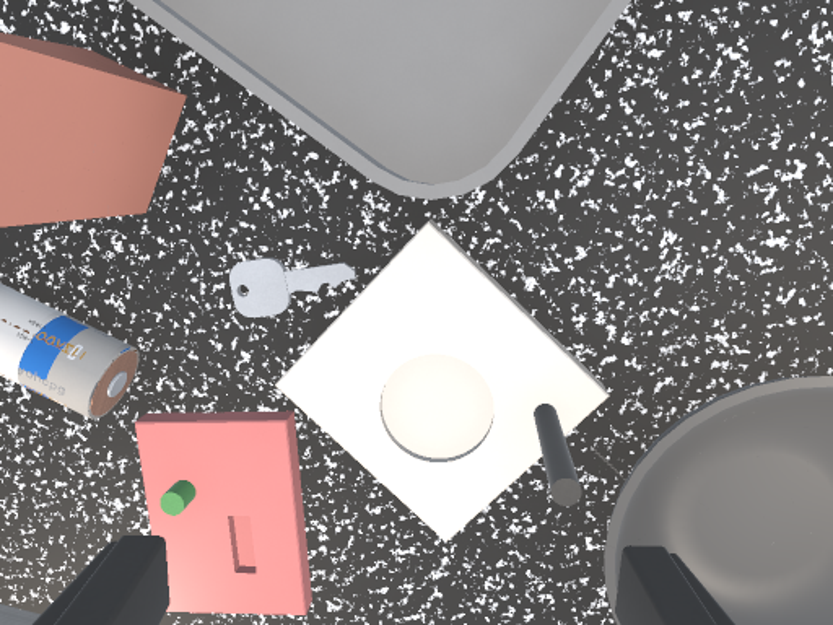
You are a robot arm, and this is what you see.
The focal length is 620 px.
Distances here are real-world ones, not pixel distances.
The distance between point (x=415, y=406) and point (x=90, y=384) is 4 in.
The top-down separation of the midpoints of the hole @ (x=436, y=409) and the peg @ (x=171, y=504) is 4 in.
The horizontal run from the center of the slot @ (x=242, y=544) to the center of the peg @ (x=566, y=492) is 4 in.
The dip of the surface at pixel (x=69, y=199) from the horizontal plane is 90 deg.
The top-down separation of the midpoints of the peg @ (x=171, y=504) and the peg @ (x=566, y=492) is 5 in.
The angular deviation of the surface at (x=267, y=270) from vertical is 89 deg.
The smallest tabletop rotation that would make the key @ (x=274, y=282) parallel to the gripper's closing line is 11 deg.
